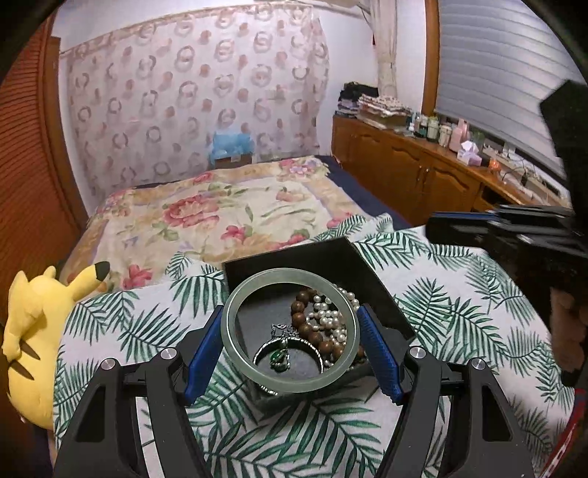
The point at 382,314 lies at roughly 19 cm from the camera.
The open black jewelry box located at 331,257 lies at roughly 24 cm from the camera.
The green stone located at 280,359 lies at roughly 18 cm from the camera.
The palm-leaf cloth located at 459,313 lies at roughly 22 cm from the camera.
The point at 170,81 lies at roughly 120 cm from the camera.
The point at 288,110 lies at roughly 171 cm from the camera.
